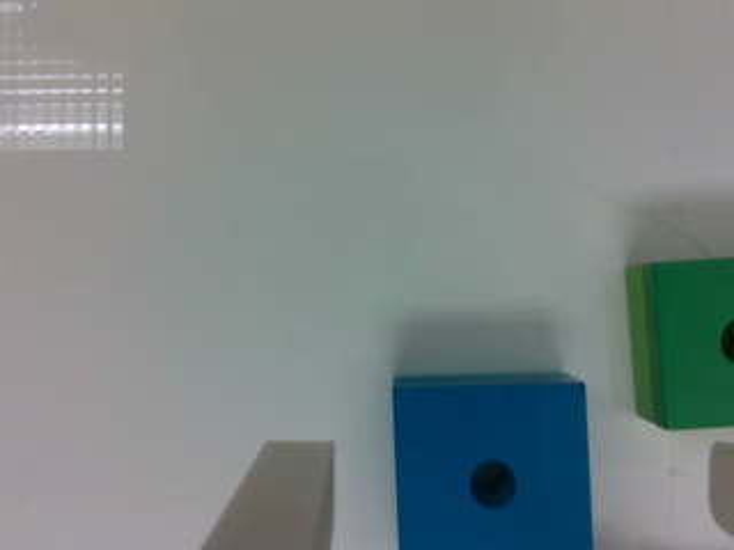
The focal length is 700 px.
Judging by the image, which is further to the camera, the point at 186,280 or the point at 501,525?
the point at 186,280

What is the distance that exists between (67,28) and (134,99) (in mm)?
40

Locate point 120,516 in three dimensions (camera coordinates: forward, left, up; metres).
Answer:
(0.286, 0.100, -0.098)

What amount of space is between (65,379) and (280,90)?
14.6cm

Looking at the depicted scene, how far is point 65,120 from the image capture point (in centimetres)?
28.8

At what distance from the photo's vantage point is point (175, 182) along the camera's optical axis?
286 millimetres

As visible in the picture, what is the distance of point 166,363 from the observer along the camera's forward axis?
28.6 cm

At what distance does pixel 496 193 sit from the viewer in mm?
283

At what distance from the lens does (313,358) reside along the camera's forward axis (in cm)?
28.4

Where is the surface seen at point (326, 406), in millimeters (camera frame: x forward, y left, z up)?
(284, 17, -54)

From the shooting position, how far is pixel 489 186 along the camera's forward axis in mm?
283

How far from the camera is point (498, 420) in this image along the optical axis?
254 millimetres

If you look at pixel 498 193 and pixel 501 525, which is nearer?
pixel 501 525

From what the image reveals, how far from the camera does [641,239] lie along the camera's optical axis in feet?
0.921

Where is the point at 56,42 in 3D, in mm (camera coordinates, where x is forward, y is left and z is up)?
(288, 127, 94)

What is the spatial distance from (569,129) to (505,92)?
29mm

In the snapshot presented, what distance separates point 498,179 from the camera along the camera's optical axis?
28.3 cm

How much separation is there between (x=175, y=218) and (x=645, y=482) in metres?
0.215

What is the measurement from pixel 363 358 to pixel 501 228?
3.01 inches

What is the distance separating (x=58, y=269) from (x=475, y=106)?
0.594 ft
